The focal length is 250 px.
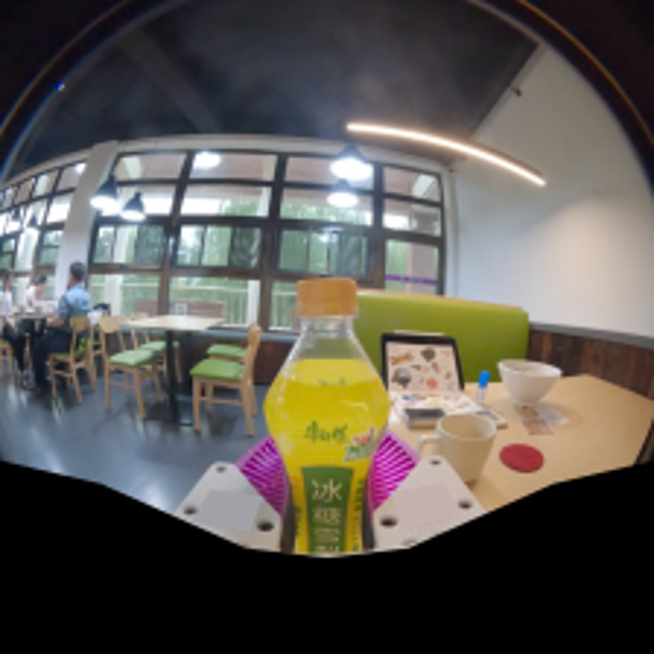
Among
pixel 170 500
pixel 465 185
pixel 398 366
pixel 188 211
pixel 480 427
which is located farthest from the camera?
pixel 188 211

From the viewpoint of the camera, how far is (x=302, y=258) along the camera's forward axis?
3081 millimetres

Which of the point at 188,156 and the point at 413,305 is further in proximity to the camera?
the point at 188,156

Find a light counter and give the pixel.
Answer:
(599, 433)

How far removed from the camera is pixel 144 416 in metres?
1.58

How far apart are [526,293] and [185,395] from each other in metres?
3.30

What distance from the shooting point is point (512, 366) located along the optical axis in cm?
57.3

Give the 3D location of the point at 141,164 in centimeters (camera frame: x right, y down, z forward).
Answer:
(-273.4, -234.8, 230.8)

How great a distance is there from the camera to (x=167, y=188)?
2.53 meters

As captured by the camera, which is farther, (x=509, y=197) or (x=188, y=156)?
(x=188, y=156)

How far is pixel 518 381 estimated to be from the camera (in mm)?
471

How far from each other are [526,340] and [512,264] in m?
0.87

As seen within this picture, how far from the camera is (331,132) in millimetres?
2555

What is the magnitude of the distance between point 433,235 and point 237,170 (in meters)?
2.80

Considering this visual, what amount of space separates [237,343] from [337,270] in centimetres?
149.0

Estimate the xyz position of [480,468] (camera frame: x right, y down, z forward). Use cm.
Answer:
(19.2, 18.1, 24.0)

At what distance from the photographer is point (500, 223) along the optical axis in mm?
1868

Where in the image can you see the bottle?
(328, 410)

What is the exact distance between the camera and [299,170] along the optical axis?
9.543 ft
